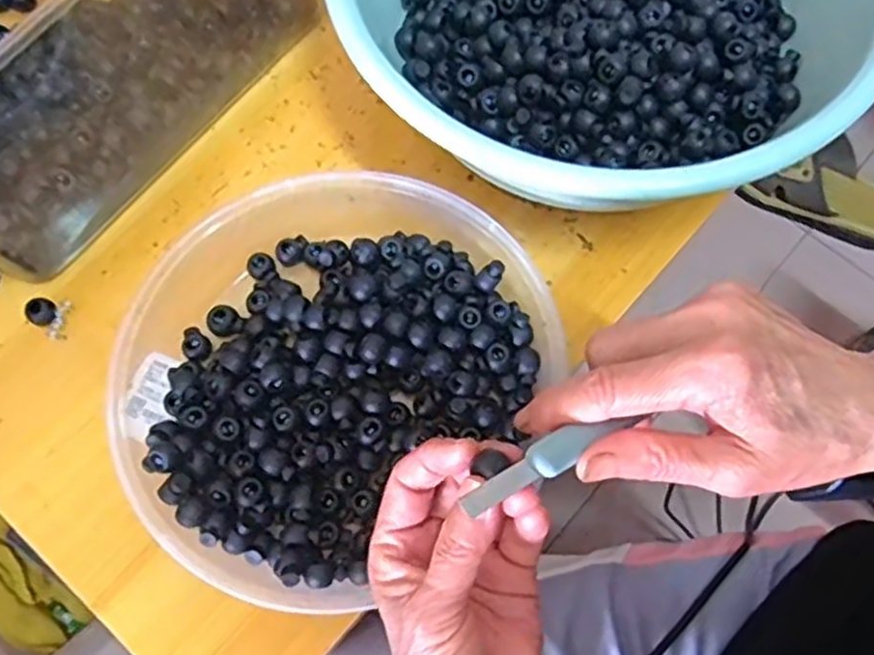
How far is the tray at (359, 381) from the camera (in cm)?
39.1
